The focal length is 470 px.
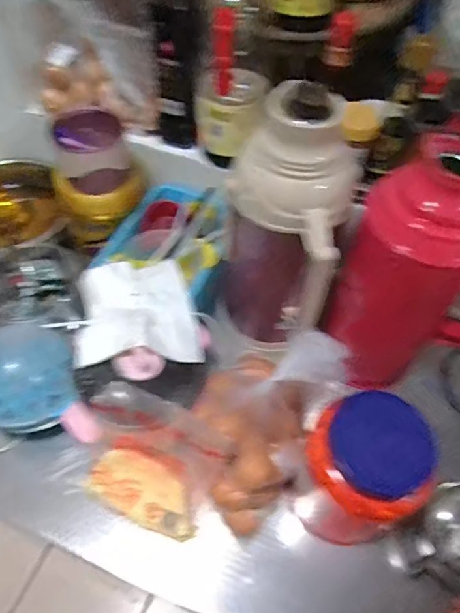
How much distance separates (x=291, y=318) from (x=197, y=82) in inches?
14.16

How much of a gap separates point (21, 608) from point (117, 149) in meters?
1.12

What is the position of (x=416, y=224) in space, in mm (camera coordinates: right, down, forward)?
(203, -90, 510)

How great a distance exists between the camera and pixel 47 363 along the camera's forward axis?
0.68 meters

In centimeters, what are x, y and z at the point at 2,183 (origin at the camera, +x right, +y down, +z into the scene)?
(-39.8, -21.5, 82.5)

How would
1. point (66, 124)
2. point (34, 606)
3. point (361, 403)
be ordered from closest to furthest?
point (361, 403) → point (66, 124) → point (34, 606)

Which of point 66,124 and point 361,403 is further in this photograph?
point 66,124

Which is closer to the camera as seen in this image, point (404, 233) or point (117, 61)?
point (404, 233)

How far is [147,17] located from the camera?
64.5cm

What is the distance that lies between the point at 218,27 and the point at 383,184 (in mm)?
295

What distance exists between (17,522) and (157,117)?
1149 millimetres

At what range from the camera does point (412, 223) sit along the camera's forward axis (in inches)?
20.21

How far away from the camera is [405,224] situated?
0.52 metres

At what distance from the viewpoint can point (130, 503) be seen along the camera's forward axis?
590 mm

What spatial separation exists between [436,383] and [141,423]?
0.45 metres

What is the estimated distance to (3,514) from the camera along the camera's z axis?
1.28 meters

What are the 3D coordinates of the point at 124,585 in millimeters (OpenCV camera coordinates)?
(-257, 685, 1151)

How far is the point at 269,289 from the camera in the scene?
75.4 cm

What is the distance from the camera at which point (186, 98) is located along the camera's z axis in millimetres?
691

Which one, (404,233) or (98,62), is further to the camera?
(98,62)

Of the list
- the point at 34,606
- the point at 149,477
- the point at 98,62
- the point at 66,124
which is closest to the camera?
the point at 149,477

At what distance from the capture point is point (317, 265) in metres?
0.54

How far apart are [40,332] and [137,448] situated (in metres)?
0.24
